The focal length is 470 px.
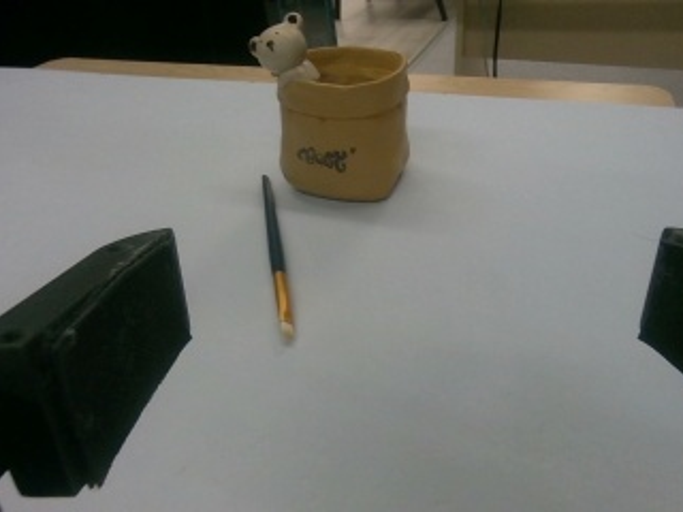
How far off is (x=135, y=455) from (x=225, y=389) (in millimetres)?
40

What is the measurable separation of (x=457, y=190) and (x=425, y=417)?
0.160m

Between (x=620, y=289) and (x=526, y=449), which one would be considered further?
(x=620, y=289)

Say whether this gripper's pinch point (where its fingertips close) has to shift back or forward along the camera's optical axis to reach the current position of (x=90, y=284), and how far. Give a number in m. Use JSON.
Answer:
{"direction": "back", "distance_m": 0.041}

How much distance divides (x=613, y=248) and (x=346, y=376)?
6.03 inches

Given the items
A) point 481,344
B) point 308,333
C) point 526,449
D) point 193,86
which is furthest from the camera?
point 193,86

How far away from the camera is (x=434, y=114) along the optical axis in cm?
38.4

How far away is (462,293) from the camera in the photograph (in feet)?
0.727

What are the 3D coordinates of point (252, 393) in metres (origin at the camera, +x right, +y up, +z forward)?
(-0.036, -0.057, 0.197)

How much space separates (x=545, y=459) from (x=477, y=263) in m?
0.106

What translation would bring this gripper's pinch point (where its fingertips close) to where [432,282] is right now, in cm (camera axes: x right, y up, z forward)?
(2.7, -0.7, 12.0)

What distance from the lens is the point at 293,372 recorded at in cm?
20.2

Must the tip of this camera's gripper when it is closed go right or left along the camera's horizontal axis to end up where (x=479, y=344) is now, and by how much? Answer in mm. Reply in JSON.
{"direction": "right", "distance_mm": 41}

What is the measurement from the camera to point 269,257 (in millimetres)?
261

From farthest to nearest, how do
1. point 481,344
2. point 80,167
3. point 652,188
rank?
1. point 80,167
2. point 652,188
3. point 481,344

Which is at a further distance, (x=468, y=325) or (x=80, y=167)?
(x=80, y=167)

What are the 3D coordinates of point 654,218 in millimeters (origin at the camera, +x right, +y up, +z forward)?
(174, 21, 243)

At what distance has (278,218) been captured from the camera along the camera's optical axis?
294 mm

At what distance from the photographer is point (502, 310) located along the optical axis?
210 mm

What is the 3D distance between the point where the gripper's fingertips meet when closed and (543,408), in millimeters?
97

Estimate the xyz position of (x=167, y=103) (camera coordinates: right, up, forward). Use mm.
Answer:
(-169, 150, 469)

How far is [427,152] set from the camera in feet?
1.099

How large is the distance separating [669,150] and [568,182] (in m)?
0.085

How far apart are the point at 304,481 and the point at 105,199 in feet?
0.846

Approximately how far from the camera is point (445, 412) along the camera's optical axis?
17.6 centimetres

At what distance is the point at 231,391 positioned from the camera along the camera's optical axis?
19.9 centimetres

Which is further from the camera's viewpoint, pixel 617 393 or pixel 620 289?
pixel 620 289
